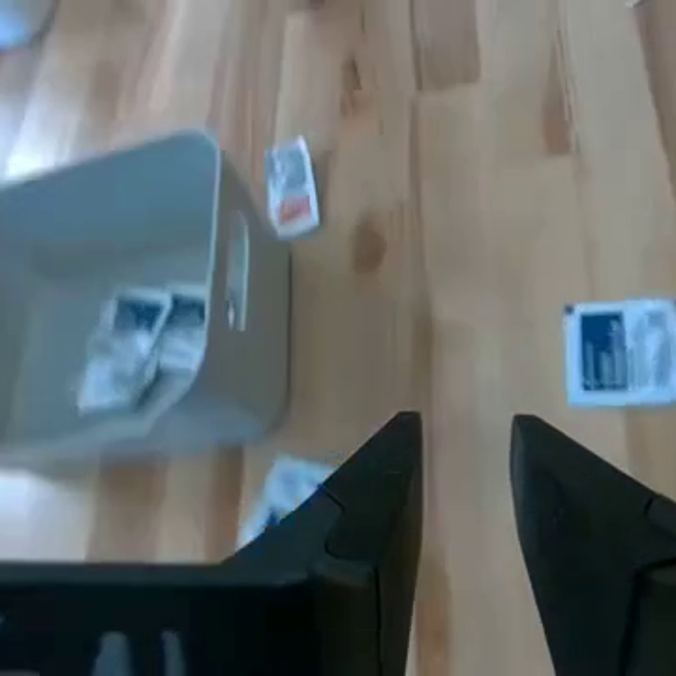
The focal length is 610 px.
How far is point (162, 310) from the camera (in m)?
0.339
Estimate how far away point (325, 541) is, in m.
0.062
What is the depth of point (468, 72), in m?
0.358
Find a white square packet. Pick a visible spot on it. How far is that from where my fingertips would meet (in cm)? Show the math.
Where the fingertips would meet: at (476, 449), depth: about 11.0 cm
White square packet: at (628, 352), depth: about 27.0 cm
Ahead = object depth - fingertip depth = 27.0 - 11.0 = 16.0 cm
Right of the fingertips: about 8.2 cm
Down from the fingertips: about -1.5 cm
Distance = sqrt(ahead^2 + right^2 + down^2) = sqrt(16.0^2 + 8.2^2 + (-1.5)^2) = 18.0 cm
